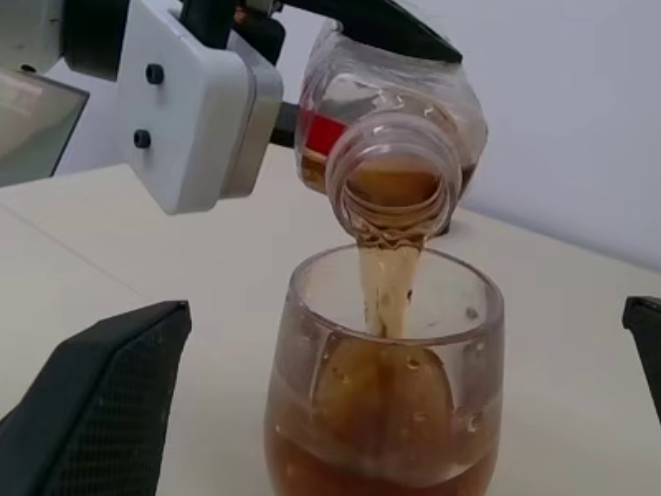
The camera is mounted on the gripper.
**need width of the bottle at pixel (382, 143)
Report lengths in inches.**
2.0 in

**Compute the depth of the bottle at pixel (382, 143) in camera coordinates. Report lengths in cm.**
16.3 cm

